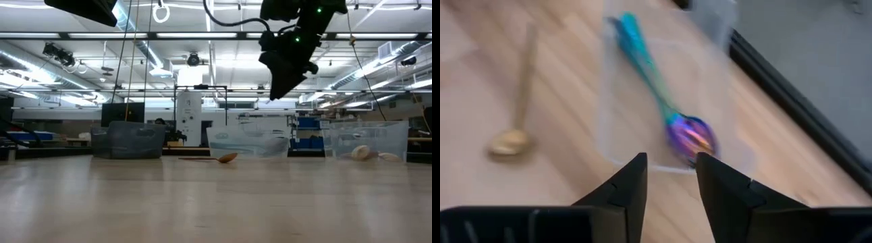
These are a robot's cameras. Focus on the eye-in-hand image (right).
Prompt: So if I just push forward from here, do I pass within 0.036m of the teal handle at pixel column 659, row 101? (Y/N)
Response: Y

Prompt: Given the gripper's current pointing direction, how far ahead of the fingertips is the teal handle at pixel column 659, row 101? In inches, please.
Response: 6.9in

